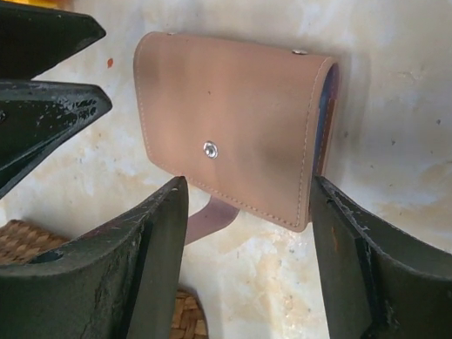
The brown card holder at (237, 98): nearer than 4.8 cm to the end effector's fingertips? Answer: yes
